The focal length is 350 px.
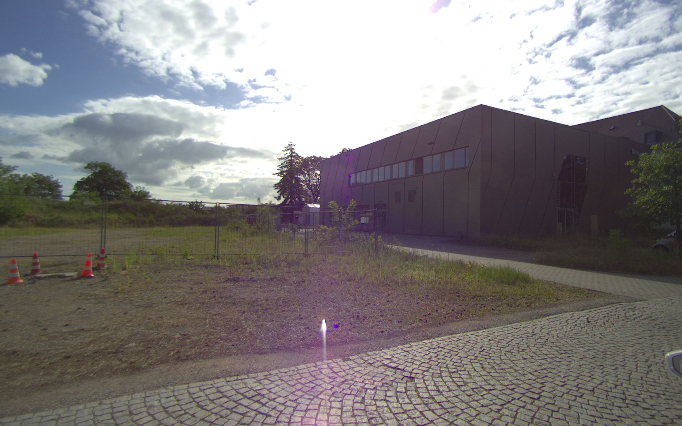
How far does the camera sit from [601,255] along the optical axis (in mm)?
12321

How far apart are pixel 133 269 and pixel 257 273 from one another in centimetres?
307

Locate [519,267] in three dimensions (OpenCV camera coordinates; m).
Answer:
(5.57, 1.57, 11.08)

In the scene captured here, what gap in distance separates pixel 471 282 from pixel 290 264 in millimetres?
5042

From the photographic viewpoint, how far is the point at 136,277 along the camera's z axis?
7743 millimetres

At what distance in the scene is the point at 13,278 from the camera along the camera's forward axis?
284 inches

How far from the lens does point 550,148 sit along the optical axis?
3135 cm

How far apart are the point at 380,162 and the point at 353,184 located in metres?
6.18

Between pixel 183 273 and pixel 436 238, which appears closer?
pixel 183 273

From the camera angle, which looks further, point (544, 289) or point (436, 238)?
point (436, 238)

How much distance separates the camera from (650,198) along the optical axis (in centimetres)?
1412

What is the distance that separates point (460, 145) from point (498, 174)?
3.79m

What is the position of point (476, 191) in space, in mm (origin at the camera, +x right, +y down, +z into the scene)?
(10214, -1795, 26983)

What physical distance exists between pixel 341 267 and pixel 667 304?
23.3 feet

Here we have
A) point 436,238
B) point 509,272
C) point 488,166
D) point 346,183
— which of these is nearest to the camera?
point 509,272

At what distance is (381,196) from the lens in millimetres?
38237

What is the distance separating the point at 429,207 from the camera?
31.4 meters

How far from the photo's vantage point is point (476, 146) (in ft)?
88.6

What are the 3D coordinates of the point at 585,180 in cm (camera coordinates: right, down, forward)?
(2331, -324, 3376)

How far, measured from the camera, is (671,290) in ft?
26.5

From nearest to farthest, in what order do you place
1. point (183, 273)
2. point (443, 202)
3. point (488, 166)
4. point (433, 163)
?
point (183, 273), point (488, 166), point (443, 202), point (433, 163)

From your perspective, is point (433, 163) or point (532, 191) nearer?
point (532, 191)

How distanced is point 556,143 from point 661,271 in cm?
2360
